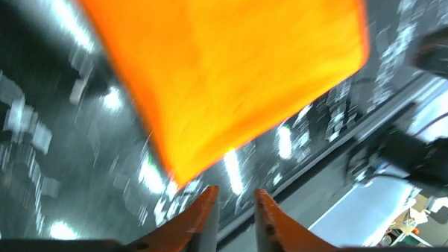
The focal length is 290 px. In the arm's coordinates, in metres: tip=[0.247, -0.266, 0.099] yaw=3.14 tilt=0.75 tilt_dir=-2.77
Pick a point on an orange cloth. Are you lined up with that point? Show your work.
Orange cloth: pixel (219, 55)
Spot straight below the gripper: (166, 136)
Offset right in the picture ≈ 0.042 m
Offset up in the picture ≈ 0.047 m
Picture right, in the arm's axes = (cos(yaw), sin(yaw)) = (cos(3.14), sin(3.14)) = (-1.000, 0.002)
Picture up, in the arm's axes = (-sin(yaw), cos(yaw)) = (-0.002, -1.000)
Move = offset right * picture right + offset up * picture up = 0.042 * (-1.000, 0.002) + 0.047 * (-0.002, -1.000) = (-0.042, -0.047) m
Goal = tip + move = (0.247, -0.266) + (-0.042, -0.047) = (0.205, -0.313) m
Length of the move = sqrt((-0.042)^2 + (-0.047)^2) = 0.063 m
Lined up (within 0.02 m)? 0.063 >= 0.02, so no
